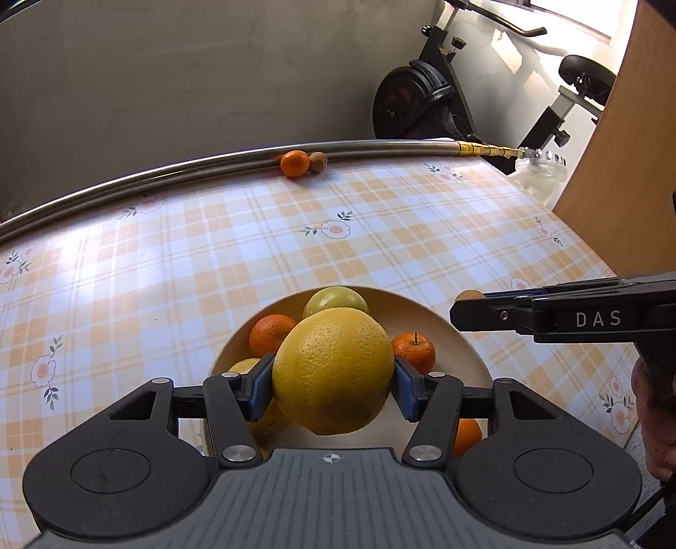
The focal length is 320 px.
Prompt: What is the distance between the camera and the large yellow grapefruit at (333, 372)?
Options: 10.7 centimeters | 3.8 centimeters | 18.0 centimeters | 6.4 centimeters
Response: 10.7 centimeters

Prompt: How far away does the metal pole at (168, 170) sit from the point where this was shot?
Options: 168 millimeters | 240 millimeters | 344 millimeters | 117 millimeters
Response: 344 millimeters

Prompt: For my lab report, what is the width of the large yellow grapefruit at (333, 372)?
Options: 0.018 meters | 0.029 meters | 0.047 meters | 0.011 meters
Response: 0.047 meters

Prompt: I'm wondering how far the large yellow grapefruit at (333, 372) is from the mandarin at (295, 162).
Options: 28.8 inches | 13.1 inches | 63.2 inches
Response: 13.1 inches

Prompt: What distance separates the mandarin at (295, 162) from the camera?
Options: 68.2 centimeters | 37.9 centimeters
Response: 37.9 centimeters

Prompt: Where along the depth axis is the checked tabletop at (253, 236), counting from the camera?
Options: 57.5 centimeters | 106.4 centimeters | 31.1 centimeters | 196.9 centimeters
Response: 31.1 centimeters

